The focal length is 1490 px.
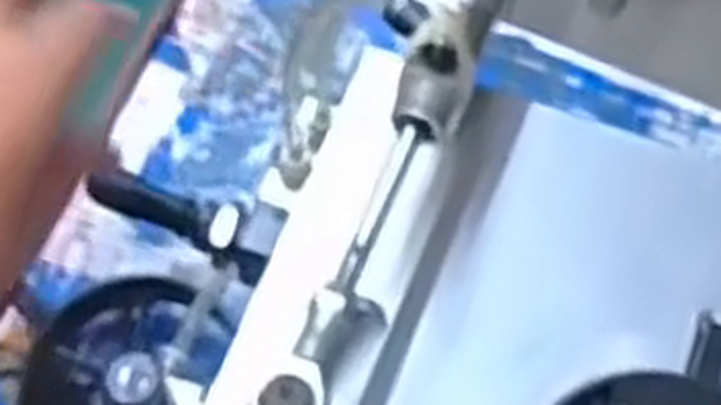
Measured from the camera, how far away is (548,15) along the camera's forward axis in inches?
68.64

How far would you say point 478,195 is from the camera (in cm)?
54.3

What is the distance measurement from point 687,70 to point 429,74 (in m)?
1.304

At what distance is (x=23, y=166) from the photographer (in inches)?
18.01

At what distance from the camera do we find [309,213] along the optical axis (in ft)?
1.750

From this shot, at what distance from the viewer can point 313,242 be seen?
52.7 cm

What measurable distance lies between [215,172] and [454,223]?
22.7cm

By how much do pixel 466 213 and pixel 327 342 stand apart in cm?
11.1

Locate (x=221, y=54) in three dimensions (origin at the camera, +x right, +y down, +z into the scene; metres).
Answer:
(-0.072, -0.076, 0.766)

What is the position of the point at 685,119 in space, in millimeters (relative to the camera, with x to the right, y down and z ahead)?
(167, -43, 767)

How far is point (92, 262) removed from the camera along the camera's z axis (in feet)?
2.279

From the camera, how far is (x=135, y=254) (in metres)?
0.702

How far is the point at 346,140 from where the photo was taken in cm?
54.6

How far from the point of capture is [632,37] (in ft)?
5.712

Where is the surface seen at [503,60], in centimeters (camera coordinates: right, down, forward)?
(7.3, -7.2, 75.8)

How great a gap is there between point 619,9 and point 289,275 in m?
1.287
